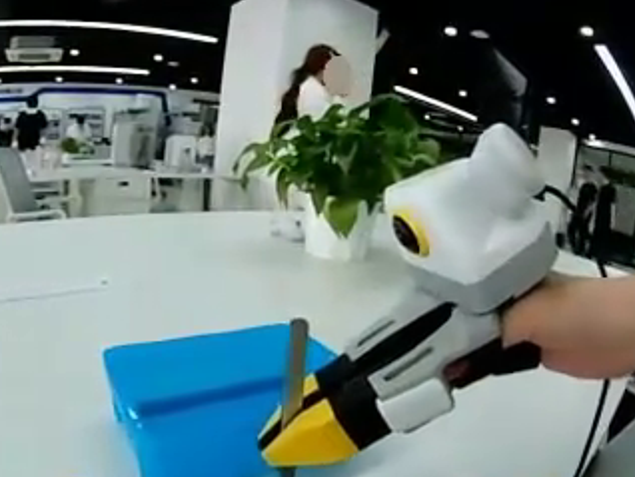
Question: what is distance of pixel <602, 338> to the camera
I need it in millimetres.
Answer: 171 millimetres

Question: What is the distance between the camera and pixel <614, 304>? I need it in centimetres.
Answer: 17.1 centimetres

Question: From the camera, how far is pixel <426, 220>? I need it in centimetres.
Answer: 19.5 centimetres

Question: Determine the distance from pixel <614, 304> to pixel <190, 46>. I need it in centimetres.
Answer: 537.4 centimetres

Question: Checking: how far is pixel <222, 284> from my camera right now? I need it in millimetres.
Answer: 619 millimetres

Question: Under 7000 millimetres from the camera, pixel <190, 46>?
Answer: Yes

